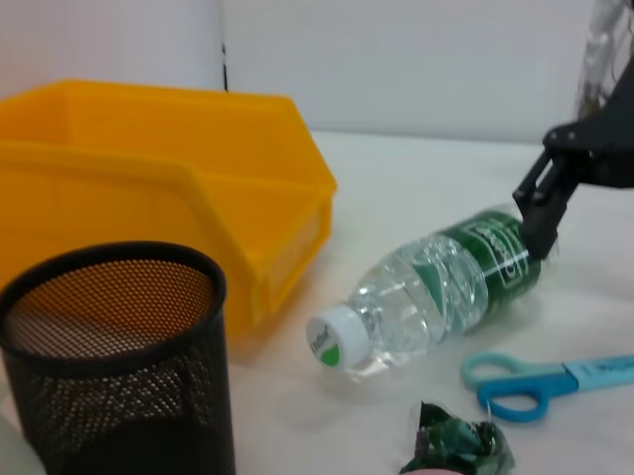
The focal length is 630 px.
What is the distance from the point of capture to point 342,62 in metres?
0.737

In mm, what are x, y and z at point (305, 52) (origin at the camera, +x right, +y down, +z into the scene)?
(-14, -217, 743)

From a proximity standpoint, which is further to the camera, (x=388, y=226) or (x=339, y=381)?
(x=388, y=226)

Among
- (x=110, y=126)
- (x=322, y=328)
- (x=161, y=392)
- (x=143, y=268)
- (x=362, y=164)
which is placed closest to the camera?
(x=161, y=392)

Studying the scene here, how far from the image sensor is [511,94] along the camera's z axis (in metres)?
0.706

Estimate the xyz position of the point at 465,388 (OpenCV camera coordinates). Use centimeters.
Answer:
(7.8, 8.0, 33.6)

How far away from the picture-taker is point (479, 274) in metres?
0.353

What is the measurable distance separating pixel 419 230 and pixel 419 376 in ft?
0.615

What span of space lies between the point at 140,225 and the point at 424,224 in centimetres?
26.0

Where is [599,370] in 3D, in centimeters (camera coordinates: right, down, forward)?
(14.6, 7.0, 33.3)

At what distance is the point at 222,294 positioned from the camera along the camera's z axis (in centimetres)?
23.1

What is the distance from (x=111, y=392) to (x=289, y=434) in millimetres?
122

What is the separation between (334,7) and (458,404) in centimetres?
52.0

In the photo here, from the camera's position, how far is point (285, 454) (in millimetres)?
293

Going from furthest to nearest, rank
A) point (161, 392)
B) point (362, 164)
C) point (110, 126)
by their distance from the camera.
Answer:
point (362, 164), point (110, 126), point (161, 392)

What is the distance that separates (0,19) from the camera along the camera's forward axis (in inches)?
16.42

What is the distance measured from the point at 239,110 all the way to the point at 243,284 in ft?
0.507

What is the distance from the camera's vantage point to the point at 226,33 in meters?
0.755

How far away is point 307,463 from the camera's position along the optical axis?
28.8cm

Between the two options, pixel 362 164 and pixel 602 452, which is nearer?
pixel 602 452

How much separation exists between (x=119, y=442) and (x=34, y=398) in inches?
1.26

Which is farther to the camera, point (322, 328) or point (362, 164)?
point (362, 164)

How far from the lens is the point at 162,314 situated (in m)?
0.273
